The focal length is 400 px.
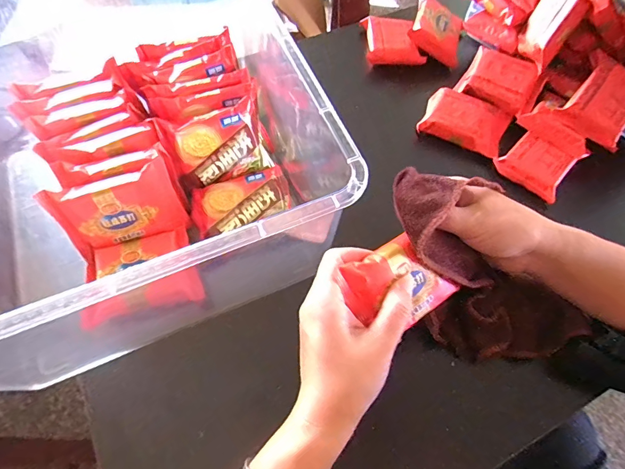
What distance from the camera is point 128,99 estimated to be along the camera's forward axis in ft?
1.248

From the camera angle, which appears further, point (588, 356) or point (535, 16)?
point (535, 16)

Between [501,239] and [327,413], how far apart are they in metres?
0.168

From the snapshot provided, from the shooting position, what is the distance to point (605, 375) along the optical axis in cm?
28.4

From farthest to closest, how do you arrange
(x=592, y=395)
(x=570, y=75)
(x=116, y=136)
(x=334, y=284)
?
(x=570, y=75) > (x=116, y=136) > (x=592, y=395) > (x=334, y=284)

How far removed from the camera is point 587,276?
10.89 inches

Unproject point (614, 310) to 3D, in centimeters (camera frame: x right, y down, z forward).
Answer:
(22.6, 5.7, 27.7)

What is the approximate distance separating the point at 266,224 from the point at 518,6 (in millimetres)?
423

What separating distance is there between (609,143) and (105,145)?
0.478 metres

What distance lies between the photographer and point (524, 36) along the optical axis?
0.434 meters

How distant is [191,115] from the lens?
37.1 cm

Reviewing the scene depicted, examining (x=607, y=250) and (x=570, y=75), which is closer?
(x=607, y=250)

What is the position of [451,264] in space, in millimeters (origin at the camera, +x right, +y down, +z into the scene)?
(106, 23, 293)

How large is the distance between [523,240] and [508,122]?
21.7cm

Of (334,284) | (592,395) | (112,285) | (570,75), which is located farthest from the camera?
(570,75)

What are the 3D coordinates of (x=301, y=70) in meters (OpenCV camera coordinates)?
(-0.007, -0.113, 0.277)

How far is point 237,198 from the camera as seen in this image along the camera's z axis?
379mm

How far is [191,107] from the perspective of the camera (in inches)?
14.59

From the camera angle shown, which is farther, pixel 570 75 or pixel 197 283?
pixel 570 75

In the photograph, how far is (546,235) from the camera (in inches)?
10.80

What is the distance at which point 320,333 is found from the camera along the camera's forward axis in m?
0.253

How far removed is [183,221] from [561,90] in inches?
16.91

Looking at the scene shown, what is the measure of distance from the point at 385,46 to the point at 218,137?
24.9cm
